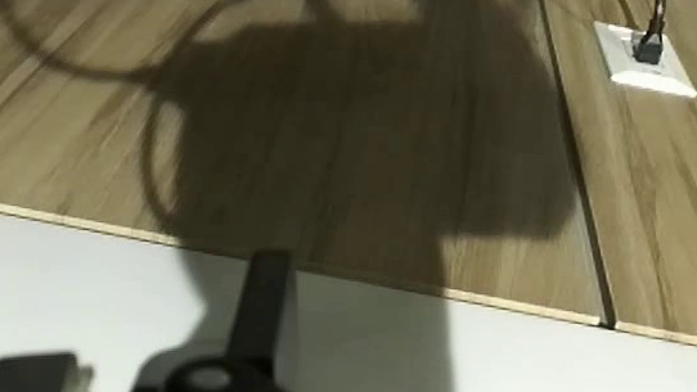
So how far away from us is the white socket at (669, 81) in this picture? About 0.91 meters.
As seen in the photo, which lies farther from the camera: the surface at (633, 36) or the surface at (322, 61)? The surface at (633, 36).
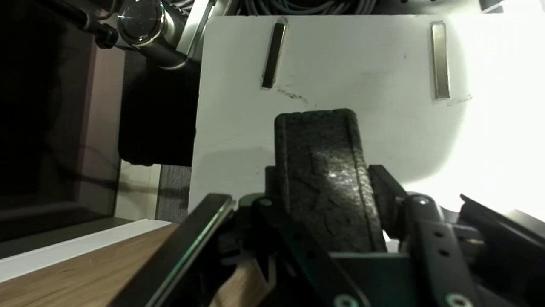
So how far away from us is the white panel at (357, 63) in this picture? About 0.27 meters.
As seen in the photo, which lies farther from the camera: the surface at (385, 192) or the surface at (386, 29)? The surface at (386, 29).
